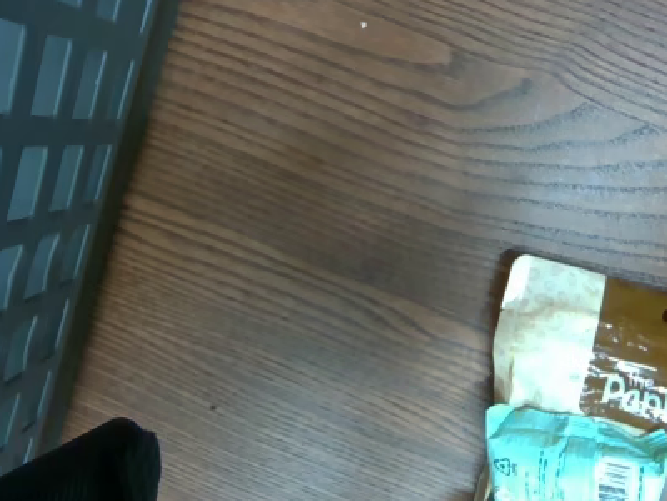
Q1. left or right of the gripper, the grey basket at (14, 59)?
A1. left

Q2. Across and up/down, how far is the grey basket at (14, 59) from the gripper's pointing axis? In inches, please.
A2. left 4.4 in, then up 2.2 in

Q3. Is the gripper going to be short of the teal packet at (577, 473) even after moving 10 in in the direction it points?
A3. no

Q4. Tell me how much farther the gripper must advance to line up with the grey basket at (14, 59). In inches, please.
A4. 3.5 in

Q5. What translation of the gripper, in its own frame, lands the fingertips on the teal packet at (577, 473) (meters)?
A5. right 0.074 m, then down 0.115 m, then forward 0.101 m

